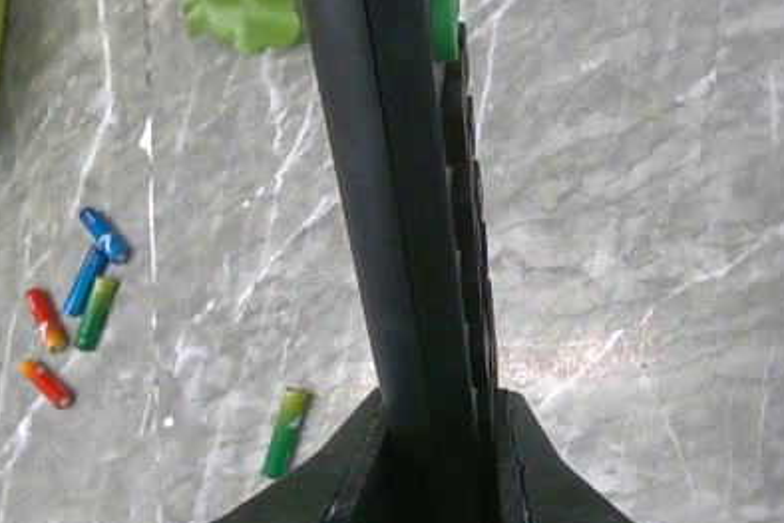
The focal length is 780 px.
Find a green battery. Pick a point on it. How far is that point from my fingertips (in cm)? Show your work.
Where the fingertips would meet: pixel (448, 406), depth ≈ 14.9 cm
Green battery: pixel (106, 285), depth ≈ 43.6 cm
Ahead = object depth - fingertip depth = 43.6 - 14.9 = 28.7 cm
Right of the fingertips ≈ -20.2 cm
Down from the fingertips ≈ -3.2 cm
Distance = √(ahead² + right² + down²) = √(28.7² + (-20.2)² + (-3.2)²) = 35.2 cm
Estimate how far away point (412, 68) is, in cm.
8.4
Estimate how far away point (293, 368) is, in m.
0.377
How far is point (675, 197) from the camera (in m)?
0.303
